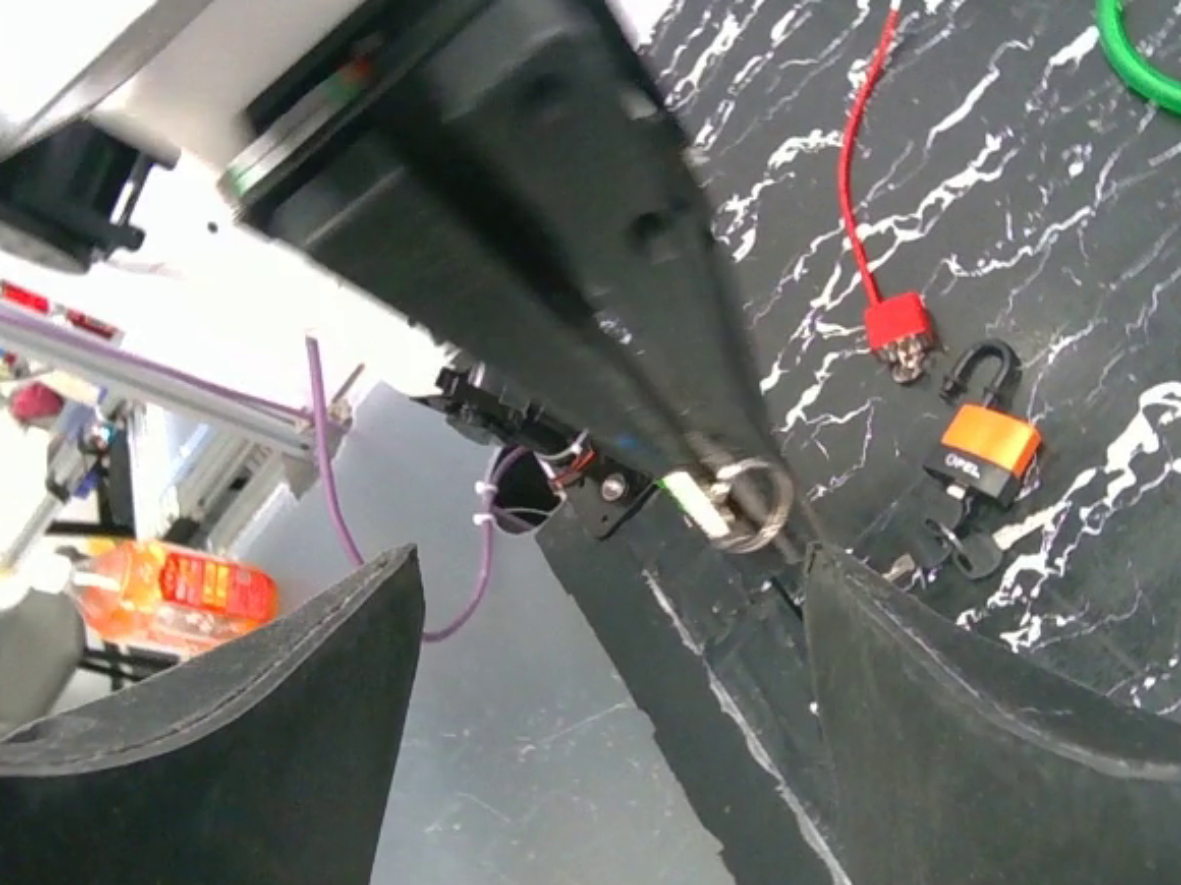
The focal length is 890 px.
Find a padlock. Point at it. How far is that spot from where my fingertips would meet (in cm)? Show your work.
Where the fingertips would meet: pixel (575, 553), depth ≈ 14.9 cm
Padlock: pixel (990, 444), depth ≈ 44.6 cm
Forward = object depth - fingertip depth = 44.6 - 14.9 = 29.7 cm
Right of the fingertips ≈ 19.4 cm
Down from the fingertips ≈ -2.0 cm
Distance = sqrt(forward^2 + right^2 + down^2) = sqrt(29.7^2 + 19.4^2 + (-2.0)^2) = 35.5 cm
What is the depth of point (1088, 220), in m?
0.474
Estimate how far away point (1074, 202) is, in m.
0.483
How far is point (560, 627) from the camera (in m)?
0.620
